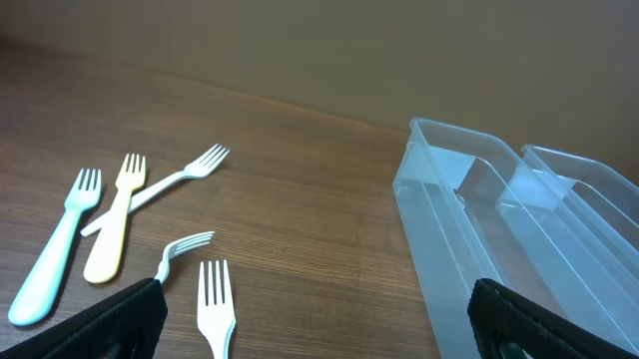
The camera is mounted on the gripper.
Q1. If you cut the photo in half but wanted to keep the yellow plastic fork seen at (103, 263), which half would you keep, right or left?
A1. Left

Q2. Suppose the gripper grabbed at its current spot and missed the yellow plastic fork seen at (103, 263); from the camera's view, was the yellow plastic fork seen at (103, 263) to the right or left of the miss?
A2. Left

